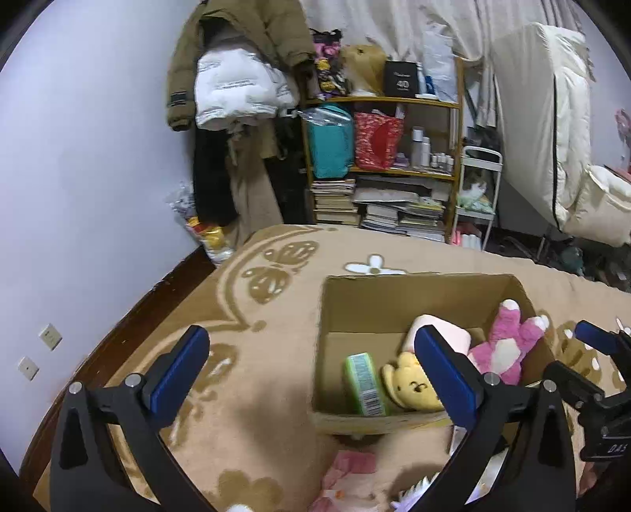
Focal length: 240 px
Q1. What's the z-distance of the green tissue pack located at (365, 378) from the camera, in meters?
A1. 0.212m

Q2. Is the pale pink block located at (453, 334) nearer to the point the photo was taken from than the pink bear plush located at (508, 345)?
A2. No

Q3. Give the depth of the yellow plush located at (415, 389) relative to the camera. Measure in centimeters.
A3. 20.0cm

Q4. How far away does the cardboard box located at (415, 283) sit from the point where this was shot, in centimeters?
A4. 25.0cm

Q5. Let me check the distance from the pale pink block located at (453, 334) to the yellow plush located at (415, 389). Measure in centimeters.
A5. 8.5cm

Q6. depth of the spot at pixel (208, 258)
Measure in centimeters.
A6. 132.1cm

